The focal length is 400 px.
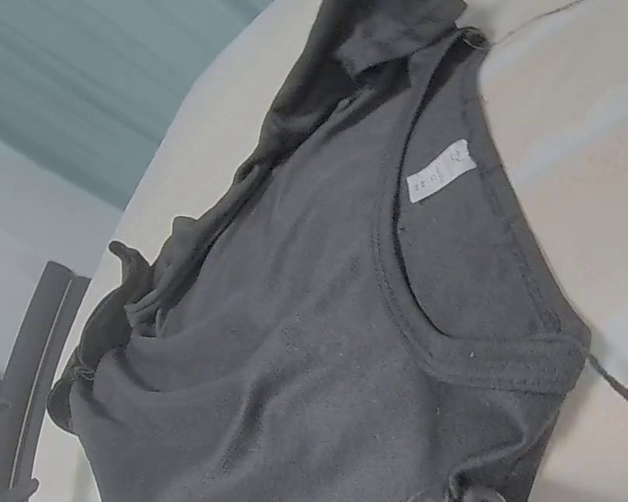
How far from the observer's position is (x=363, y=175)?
20.6cm

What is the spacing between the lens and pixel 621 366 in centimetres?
7.7

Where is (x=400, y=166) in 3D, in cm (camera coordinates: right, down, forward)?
(4.0, -4.0, 18.7)

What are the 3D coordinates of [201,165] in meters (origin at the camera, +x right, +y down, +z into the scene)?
(-0.146, -0.108, 0.528)

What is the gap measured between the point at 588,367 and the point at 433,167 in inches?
4.38

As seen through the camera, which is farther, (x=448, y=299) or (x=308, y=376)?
(x=308, y=376)

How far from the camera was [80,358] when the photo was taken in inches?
15.96

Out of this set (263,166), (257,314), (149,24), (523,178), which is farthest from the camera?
(149,24)

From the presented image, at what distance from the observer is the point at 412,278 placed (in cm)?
14.8

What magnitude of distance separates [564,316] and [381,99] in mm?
178

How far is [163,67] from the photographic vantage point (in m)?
1.738

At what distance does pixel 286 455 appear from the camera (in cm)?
14.6

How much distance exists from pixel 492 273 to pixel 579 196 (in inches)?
1.52

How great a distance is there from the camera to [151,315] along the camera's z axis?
350mm

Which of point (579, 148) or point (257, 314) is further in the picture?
point (257, 314)

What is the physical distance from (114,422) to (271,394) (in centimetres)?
18.8

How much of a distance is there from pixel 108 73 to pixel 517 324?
212.6 cm

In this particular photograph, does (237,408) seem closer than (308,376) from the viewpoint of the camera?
No

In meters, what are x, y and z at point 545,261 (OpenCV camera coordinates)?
(0.070, 0.002, 0.108)

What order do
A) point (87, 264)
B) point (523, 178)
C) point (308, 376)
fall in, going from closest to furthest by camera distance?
point (523, 178)
point (308, 376)
point (87, 264)

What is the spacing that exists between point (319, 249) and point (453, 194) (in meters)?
0.075

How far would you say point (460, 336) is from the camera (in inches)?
4.58

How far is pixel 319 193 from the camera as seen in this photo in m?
0.229
